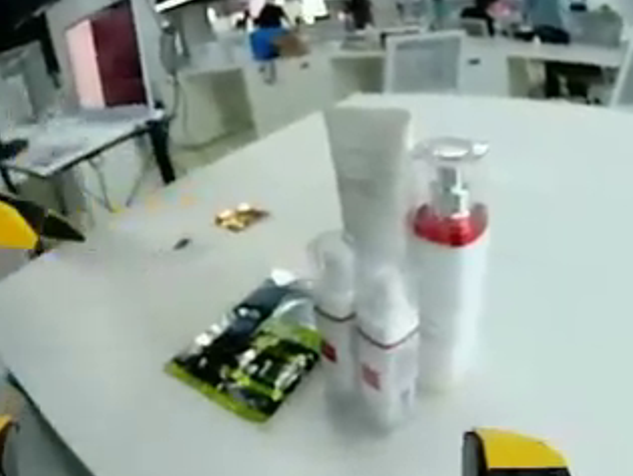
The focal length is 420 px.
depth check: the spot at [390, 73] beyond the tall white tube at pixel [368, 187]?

yes

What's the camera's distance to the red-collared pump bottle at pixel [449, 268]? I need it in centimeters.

22.5 centimeters from the camera.

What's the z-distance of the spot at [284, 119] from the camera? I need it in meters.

Somewhere near 2.994 meters.

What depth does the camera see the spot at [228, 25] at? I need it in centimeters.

Its depth is about 481.5 centimeters.

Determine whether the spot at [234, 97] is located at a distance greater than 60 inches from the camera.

yes

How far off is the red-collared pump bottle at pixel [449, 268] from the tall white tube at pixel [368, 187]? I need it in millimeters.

~64 millimeters

